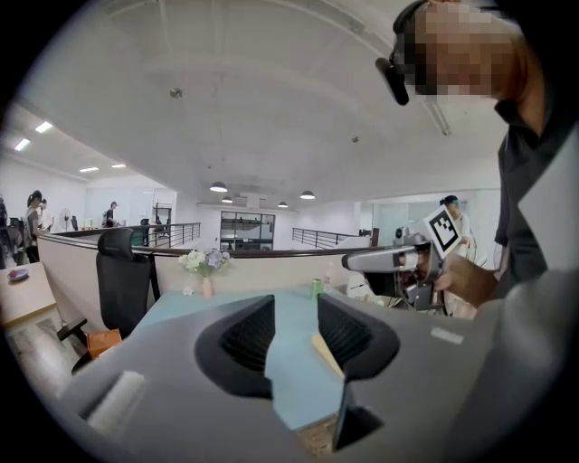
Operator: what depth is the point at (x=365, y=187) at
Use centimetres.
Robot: 378.2 centimetres.
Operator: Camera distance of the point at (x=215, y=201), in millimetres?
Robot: 6797 millimetres.
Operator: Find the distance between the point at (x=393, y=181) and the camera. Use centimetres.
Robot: 300.0 centimetres.
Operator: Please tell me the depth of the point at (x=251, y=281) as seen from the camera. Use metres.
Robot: 0.884 metres.
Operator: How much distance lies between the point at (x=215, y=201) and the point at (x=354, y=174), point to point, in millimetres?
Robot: 6796 millimetres.
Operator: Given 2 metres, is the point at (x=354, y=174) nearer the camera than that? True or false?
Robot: False.
